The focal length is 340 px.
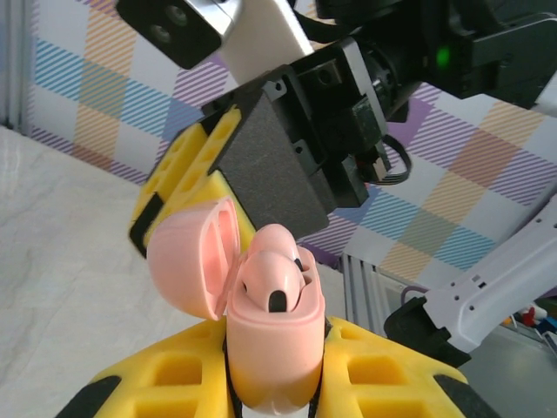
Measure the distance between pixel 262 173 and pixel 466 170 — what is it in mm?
631

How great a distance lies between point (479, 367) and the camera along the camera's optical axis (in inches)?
22.99

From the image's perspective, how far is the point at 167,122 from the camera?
66.7 cm

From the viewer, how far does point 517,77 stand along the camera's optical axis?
0.18 meters

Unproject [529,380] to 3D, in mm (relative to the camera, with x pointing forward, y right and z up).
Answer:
(613, 463, -307)

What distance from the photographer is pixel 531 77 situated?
0.19 m

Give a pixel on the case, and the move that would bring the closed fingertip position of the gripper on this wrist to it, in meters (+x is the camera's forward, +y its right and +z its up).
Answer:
(274, 344), offset (-0.032, -0.001, 0.011)

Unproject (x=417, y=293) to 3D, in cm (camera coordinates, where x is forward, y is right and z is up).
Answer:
(72.5, 30.6, -17.7)

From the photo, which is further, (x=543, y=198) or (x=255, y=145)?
(x=543, y=198)

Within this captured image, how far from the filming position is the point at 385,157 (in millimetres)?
152

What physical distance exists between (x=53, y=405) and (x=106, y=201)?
33.8cm

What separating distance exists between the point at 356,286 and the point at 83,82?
658 mm

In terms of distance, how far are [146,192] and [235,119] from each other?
5.7 centimetres

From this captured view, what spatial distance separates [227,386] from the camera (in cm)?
7.0

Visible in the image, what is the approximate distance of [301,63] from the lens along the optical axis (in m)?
0.14

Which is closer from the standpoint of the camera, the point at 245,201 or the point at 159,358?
the point at 159,358

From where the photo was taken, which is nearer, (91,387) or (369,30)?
(91,387)

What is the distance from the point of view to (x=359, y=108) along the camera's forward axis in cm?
13.1
